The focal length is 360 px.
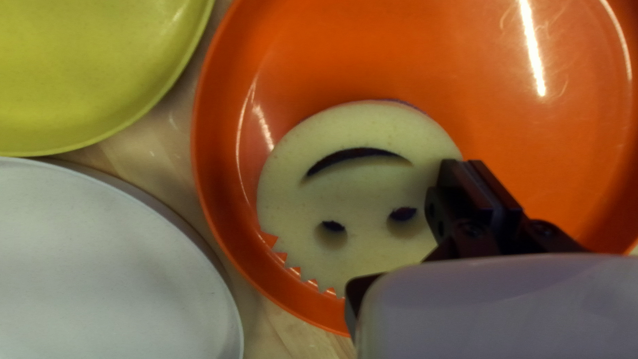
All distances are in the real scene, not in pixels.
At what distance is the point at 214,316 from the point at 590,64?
0.28 metres

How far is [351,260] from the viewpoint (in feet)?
0.59

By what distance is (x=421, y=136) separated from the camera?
0.15m

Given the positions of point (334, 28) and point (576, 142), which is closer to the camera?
point (334, 28)

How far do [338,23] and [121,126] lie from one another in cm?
11.9

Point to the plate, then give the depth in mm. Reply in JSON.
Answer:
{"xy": [372, 53], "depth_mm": 179}

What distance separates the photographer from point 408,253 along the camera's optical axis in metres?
0.18

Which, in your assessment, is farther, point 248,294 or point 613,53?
point 248,294

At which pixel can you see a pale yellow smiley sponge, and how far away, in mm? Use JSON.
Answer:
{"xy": [353, 136], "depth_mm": 151}

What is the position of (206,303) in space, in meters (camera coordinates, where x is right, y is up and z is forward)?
(-0.082, -0.085, 0.260)

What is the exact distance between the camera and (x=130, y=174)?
0.719 ft

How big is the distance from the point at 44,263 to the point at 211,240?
12.2 centimetres

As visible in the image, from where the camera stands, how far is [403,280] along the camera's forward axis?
0.08 m

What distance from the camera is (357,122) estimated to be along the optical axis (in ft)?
0.49

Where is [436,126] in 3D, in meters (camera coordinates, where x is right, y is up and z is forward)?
(0.050, 0.026, 0.150)

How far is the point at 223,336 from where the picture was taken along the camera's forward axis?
0.27 meters

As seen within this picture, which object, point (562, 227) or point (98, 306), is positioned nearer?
point (562, 227)

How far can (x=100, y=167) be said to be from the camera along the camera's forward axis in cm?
21.8

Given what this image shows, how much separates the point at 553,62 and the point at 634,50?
37 millimetres
